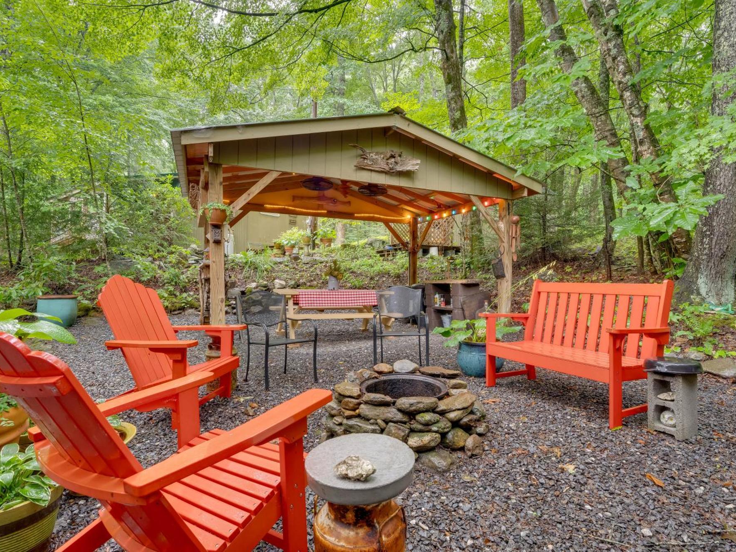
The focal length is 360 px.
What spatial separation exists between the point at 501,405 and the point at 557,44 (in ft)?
16.0

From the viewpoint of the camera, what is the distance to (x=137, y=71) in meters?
10.0

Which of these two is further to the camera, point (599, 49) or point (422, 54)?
point (422, 54)

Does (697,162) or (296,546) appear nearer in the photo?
(296,546)

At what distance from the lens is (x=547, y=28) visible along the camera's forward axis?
522 centimetres

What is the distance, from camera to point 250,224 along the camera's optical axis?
13.8 m

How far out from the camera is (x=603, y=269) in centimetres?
661

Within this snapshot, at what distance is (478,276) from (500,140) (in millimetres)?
3257

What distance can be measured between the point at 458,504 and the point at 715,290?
176 inches

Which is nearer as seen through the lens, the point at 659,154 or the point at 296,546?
the point at 296,546

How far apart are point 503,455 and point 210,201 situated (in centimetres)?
338

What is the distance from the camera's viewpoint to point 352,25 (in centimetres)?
738

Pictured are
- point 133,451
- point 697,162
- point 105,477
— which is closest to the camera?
point 105,477

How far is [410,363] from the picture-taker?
2741 millimetres

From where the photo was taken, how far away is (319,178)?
5.44 meters

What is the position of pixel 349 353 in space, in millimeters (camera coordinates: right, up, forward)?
(-232, -1031, 4777)

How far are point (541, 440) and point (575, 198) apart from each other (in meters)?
6.14

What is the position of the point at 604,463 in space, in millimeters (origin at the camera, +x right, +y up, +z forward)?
(1332, -1056, 1996)

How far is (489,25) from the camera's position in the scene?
9.09m

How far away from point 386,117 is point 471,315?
333 cm

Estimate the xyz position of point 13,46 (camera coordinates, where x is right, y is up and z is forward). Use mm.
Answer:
(-6008, 3893, 6257)

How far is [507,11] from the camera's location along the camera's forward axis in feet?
28.0

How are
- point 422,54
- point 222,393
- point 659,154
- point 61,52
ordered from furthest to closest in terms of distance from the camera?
point 422,54 > point 61,52 > point 659,154 > point 222,393
